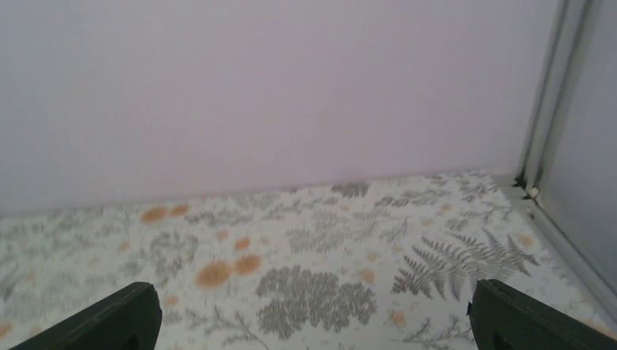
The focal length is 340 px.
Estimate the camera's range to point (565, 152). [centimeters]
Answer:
Maybe 41.7 centimetres.
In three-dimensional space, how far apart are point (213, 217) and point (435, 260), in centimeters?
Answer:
~30.4 centimetres
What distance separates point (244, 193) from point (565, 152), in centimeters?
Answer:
The distance is about 43.9 centimetres.
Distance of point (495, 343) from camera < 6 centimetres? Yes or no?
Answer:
no
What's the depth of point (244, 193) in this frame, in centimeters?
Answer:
Maybe 52.7 centimetres.
